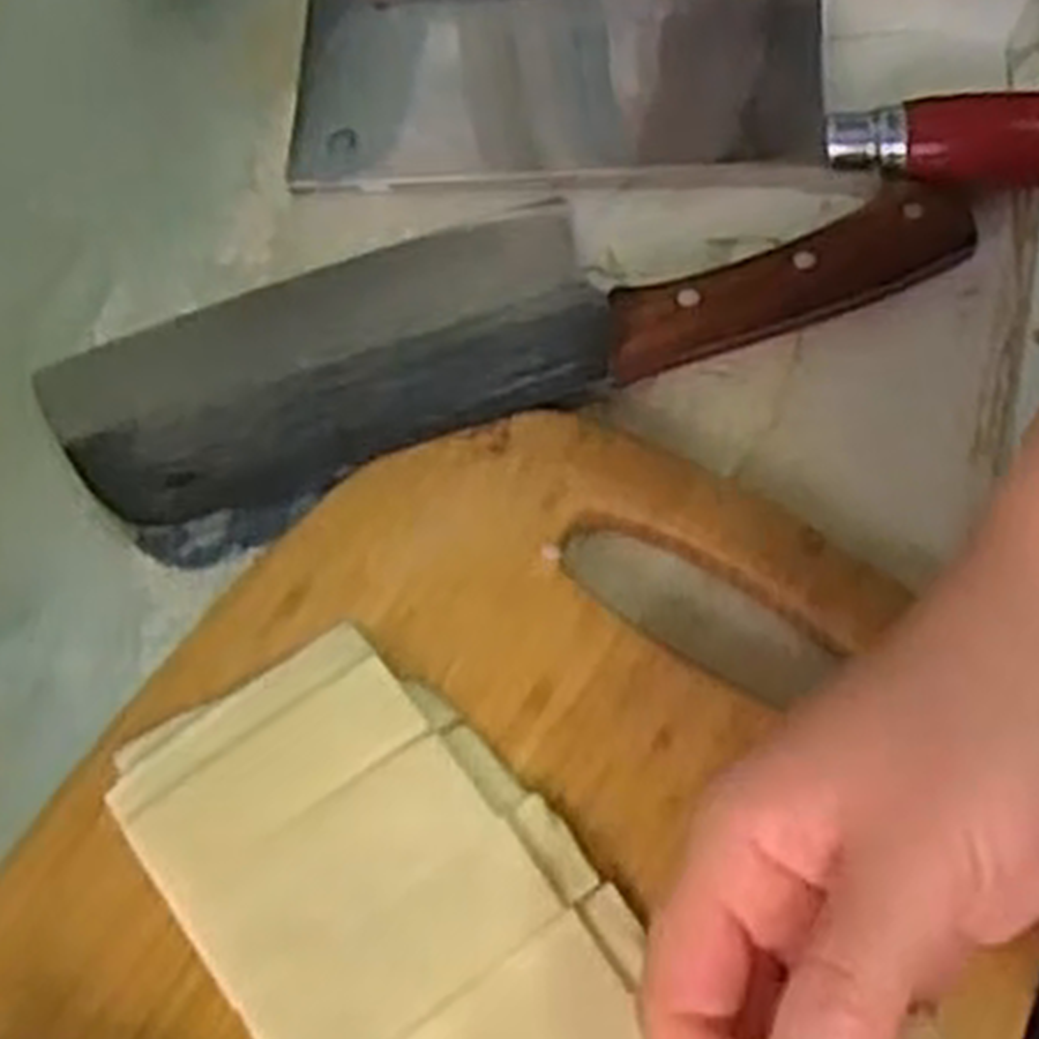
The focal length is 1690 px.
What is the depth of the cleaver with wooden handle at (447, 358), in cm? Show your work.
Edge pixels: (84, 489), (963, 198)
Actual size ≈ 29.4 cm
Apparent size = √((963 − 84)² + (489 − 198)²) = 926 px
Depth = focal length × actual size ÷ apparent size = 1690 × 29.4 ÷ 926 = 53.7 cm
